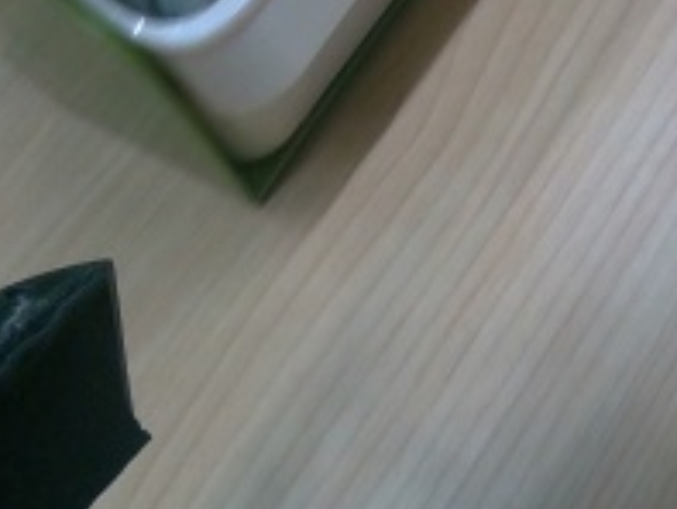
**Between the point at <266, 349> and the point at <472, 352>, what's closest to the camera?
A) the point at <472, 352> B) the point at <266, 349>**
A)

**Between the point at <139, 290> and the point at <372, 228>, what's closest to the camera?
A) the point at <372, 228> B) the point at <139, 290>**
A)

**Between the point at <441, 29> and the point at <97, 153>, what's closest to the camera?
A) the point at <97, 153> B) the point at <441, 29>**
B)

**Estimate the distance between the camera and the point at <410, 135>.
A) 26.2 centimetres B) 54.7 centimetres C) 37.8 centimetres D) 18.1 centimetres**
D)

